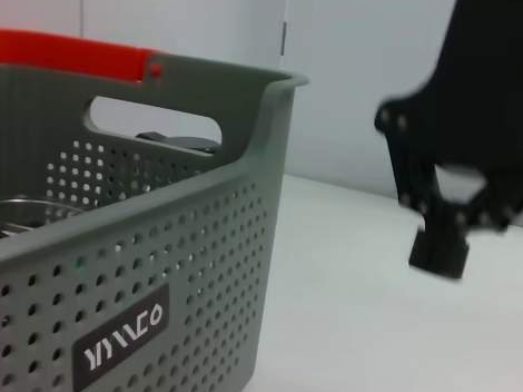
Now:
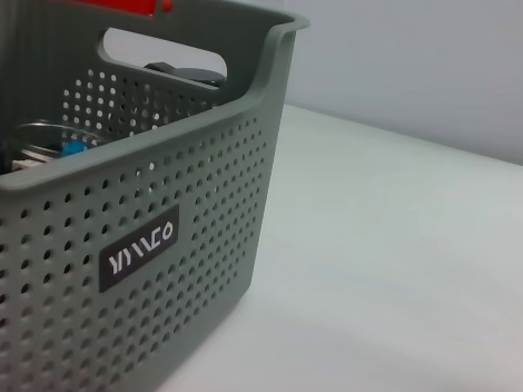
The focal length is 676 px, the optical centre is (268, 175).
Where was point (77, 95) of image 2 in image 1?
[62, 168]
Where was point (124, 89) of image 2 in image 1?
[112, 160]
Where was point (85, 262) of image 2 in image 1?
[55, 357]
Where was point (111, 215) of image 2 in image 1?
[87, 299]
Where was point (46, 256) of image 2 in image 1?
[5, 353]
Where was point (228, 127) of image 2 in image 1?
[223, 194]
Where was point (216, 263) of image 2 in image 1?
[214, 350]
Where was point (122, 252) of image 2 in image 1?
[101, 343]
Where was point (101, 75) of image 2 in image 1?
[88, 146]
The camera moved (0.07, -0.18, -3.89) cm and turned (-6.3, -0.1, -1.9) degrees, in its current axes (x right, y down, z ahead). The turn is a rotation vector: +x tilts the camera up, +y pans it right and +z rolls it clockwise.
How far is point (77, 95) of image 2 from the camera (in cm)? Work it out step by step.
Match in image 1: (62, 168)
Lens distortion: small
With the camera's turn undone = (62, 168) rotated by (6.3, 0.1, 1.9) degrees = (63, 86)
Parallax in x = 63 - 77 = -14 px
Pixels from centre = 63 - 268 = -205 px
Depth = (focal length * move right - pixels from centre * move ahead) / parallax = (676 * 0.07 - (-205) * (-3.89)) / (-14) = (47.32 - 797.45) / (-14) = -750.13 / (-14) = 53.6 cm
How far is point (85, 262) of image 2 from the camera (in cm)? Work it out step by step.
Match in image 1: (55, 357)
Lens distortion: small
With the camera's turn undone = (55, 357) rotated by (6.3, 0.1, 1.9) degrees = (56, 272)
Parallax in x = 56 - 85 = -29 px
Pixels from centre = 56 - 268 = -212 px
Depth = (focal length * move right - pixels from centre * move ahead) / parallax = (676 * 0.07 - (-212) * (-3.89)) / (-29) = (47.32 - 824.68) / (-29) = -777.36 / (-29) = 26.8 cm
